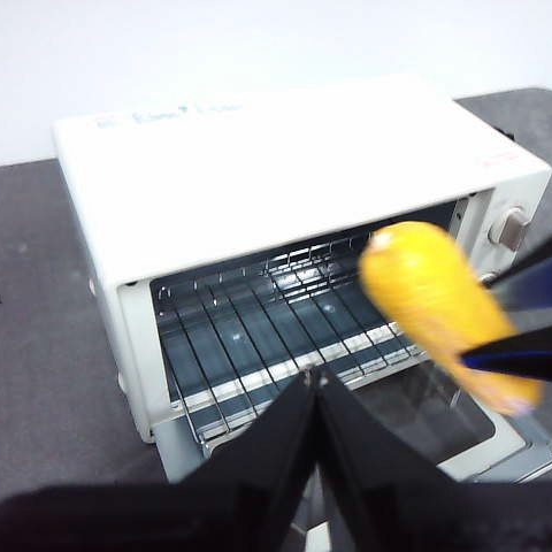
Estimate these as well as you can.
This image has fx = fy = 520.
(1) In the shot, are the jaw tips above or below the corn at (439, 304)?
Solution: The jaw tips appear below the corn at (439, 304) in the shot.
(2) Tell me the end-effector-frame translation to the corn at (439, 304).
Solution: In the gripper frame, the offset from the fingertips to the corn at (439, 304) is 5.8 centimeters to the right, 2.9 centimeters down and 12.4 centimeters forward.
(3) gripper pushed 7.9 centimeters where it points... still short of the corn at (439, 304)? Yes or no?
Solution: yes
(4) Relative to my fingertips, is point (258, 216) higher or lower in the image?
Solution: Point (258, 216) is higher in the image.
